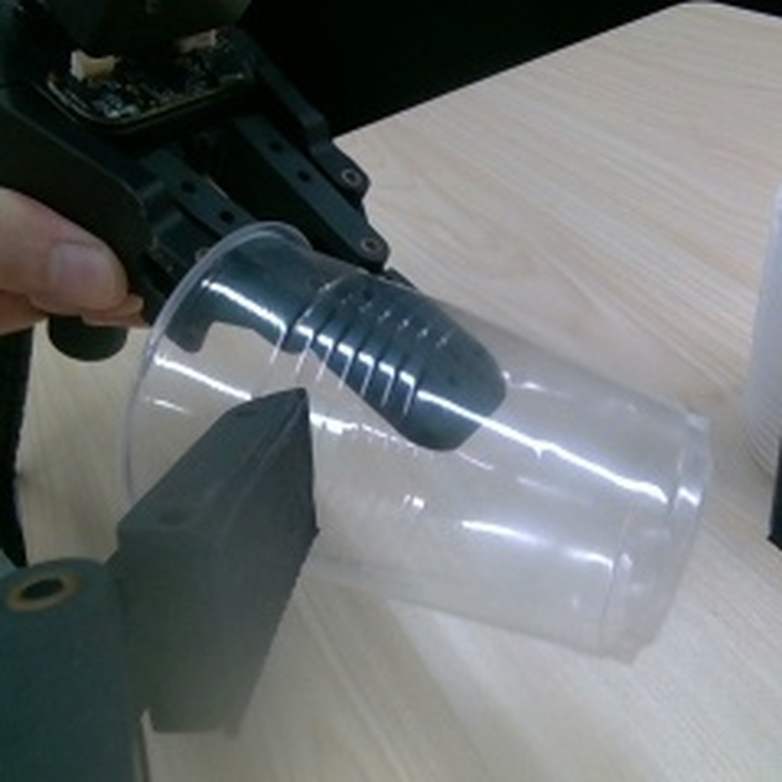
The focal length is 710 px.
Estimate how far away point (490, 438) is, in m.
0.13
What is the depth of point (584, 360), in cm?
30.9
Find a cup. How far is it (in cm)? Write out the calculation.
Position in the image: (513, 477)
Endpoints: (150, 336), (681, 568)
Size in pixels = √((681 - 150)² + (568 - 336)²) = 579 px
True size ≈ 10.3 cm
Distance from the camera = focal length × true size / size in pixels = 710 × 10.3 / 579 = 12.6 cm
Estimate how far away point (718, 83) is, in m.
0.49
